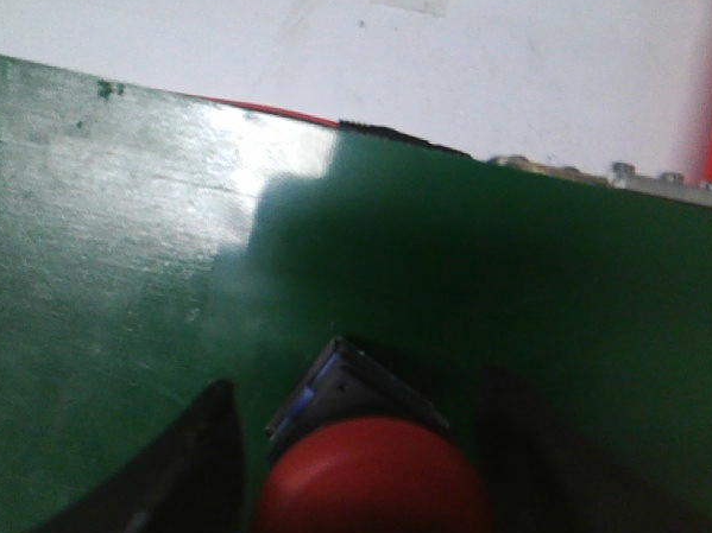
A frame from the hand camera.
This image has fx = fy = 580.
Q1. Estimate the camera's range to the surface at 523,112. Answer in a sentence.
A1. The camera is separated from the surface at 523,112 by 22.8 centimetres.

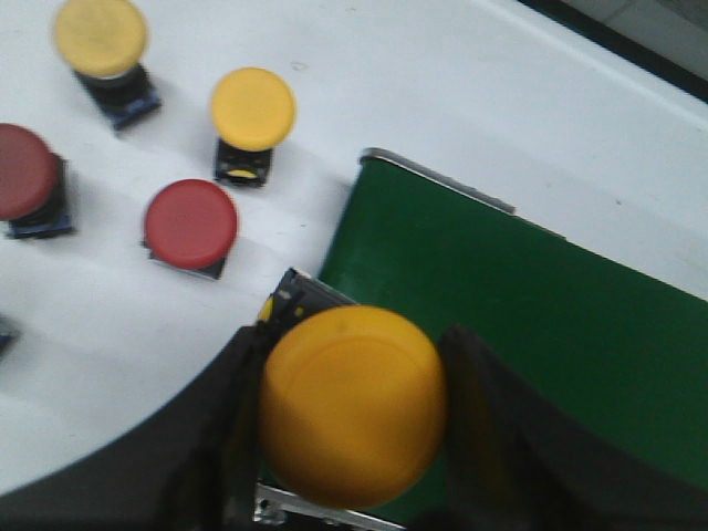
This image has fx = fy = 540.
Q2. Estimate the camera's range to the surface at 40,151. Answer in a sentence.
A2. The camera is separated from the surface at 40,151 by 21.6 centimetres.

